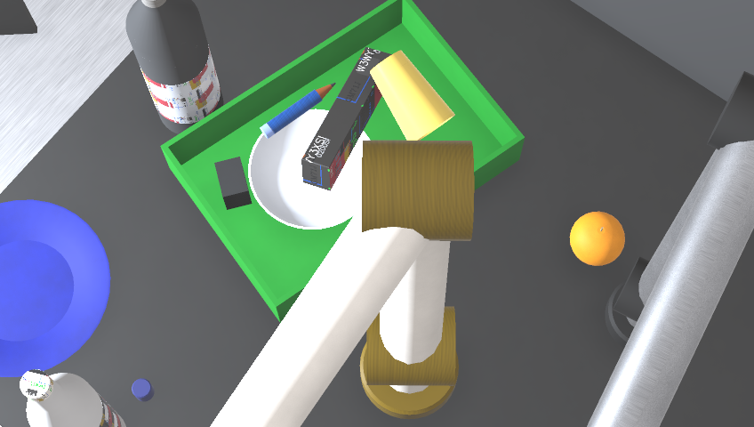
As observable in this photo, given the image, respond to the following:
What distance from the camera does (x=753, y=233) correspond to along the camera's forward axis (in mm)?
1693

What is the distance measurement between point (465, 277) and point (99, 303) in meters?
0.463

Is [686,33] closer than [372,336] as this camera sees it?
No

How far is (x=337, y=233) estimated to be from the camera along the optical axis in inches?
66.70

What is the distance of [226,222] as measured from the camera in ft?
5.579

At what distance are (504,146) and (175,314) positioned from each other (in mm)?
466

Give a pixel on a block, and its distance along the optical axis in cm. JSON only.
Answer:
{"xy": [233, 182], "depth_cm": 166.9}

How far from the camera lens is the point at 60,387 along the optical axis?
4.507 feet

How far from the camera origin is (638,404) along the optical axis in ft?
3.647

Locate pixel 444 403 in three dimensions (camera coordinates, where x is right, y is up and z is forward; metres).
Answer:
(0.082, -0.232, 1.608)

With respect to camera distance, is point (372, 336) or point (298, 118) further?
point (298, 118)

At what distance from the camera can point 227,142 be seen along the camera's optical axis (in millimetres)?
1739

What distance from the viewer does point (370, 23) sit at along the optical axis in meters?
1.735

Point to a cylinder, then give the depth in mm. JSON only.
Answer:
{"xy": [142, 390], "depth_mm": 1604}

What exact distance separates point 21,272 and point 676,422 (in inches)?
33.17

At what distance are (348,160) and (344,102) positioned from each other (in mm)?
96

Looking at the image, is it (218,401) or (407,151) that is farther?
(218,401)

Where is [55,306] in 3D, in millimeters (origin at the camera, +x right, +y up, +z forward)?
(-407, -118, 1663)

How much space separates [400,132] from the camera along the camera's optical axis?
174.2cm
